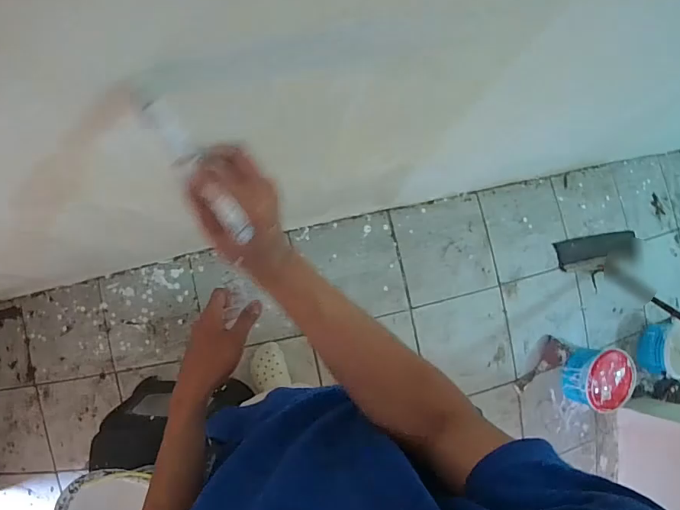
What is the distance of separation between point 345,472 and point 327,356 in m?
0.107

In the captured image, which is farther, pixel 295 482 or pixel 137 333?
pixel 137 333

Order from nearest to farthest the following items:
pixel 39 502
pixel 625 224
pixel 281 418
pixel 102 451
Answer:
pixel 281 418, pixel 102 451, pixel 39 502, pixel 625 224

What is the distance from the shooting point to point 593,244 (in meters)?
1.509

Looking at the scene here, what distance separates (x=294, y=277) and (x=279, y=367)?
928 mm

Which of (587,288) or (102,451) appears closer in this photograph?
(102,451)

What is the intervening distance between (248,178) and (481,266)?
1.195 metres

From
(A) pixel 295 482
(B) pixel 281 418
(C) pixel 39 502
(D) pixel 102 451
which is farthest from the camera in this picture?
(C) pixel 39 502

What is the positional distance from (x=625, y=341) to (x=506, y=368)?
1.677ft

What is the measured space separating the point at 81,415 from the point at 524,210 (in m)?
1.586

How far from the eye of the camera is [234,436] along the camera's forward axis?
0.478 metres

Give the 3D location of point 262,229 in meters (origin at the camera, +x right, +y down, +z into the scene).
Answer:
(-0.064, -0.021, 0.382)

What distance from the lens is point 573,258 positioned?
147.1 centimetres

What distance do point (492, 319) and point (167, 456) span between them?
1204 mm

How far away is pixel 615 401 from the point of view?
1.224m

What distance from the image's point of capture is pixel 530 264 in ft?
4.726

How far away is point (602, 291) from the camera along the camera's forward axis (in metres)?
1.472

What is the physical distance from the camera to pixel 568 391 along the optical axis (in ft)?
4.595

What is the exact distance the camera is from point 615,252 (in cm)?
151.1

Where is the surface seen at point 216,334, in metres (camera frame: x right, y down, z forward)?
(-0.129, 0.084, 0.478)

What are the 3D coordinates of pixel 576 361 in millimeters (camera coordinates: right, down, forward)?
(815, 340, 1414)

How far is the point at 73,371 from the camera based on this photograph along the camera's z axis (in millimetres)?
1268
